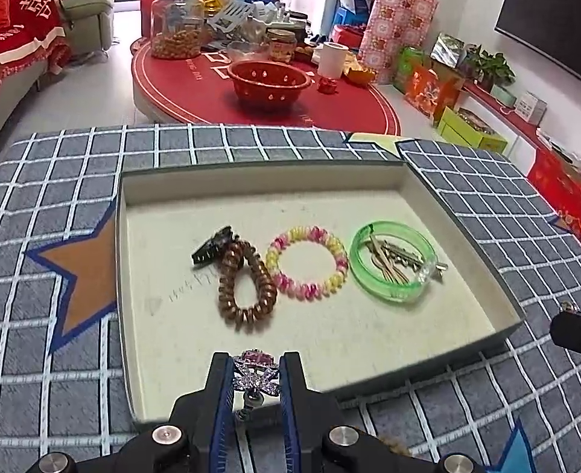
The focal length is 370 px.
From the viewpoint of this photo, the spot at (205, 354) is 21.9 centimeters away.
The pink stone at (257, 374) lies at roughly 12.1 centimeters from the camera.
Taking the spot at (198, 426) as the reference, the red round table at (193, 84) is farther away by 75.6 centimeters.
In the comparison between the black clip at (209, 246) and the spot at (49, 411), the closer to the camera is the spot at (49, 411).
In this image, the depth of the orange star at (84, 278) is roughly 24.4 centimeters.
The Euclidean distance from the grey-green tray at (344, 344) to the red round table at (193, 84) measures 78.2 centimeters.
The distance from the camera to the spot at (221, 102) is 77.3 centimeters.
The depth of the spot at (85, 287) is 23.8 centimeters.
